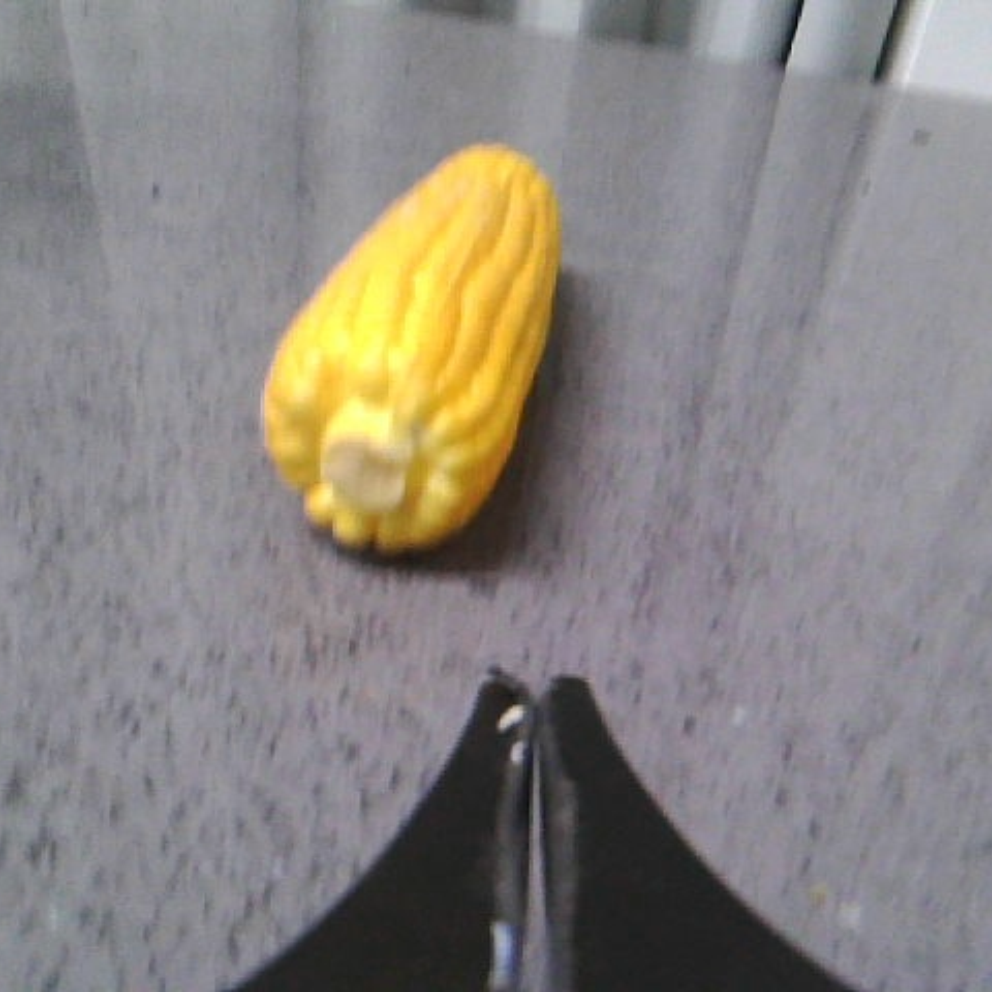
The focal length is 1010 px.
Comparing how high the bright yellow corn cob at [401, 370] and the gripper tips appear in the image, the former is higher.
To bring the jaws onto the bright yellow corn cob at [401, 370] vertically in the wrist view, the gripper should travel 2.3 centimeters up.
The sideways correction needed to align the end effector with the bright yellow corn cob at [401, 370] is 2.4 centimeters to the left.
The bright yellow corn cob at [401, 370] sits 18.6 centimeters from the camera.
